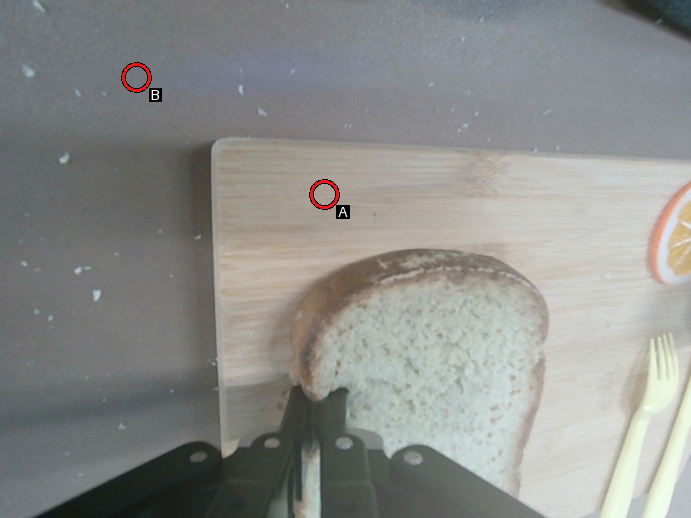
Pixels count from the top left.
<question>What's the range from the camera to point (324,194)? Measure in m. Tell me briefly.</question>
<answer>I'd estimate 0.141 metres.</answer>
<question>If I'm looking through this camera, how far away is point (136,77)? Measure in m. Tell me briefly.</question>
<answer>About 0.123 metres from the camera.</answer>
